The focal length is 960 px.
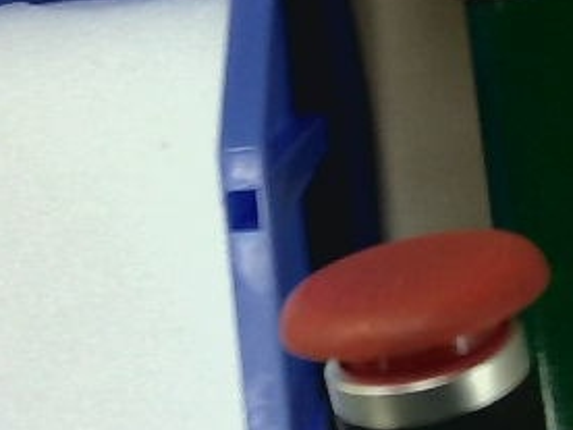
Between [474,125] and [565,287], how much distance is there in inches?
3.28

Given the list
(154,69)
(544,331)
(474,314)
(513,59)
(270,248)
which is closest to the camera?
(474,314)

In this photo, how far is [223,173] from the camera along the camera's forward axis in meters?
0.256

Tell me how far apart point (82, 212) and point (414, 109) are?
13.2 cm

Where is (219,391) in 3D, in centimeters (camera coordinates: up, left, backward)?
(-6.9, 2.6, -38.8)

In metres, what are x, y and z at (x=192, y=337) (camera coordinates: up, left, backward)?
(-0.047, 0.036, -0.384)

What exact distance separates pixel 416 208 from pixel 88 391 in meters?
0.147

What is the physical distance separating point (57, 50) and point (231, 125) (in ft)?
0.433

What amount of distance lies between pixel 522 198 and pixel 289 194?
0.241 feet

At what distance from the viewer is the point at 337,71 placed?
364 mm

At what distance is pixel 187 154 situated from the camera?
364 millimetres

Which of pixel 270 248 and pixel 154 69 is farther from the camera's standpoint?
pixel 154 69

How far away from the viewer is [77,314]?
389mm

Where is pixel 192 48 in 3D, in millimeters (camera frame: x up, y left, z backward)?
(61, 34, -356)

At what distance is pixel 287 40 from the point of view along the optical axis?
1.190ft

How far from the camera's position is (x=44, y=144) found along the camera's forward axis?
374 millimetres

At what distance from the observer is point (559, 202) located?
298mm

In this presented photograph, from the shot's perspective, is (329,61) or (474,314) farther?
(329,61)

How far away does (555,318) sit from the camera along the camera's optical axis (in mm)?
308

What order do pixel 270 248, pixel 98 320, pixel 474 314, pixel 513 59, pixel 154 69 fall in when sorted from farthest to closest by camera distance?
1. pixel 98 320
2. pixel 154 69
3. pixel 513 59
4. pixel 270 248
5. pixel 474 314

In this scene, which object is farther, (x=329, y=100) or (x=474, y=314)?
(x=329, y=100)

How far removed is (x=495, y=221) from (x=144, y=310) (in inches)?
5.90

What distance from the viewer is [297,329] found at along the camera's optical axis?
156 mm
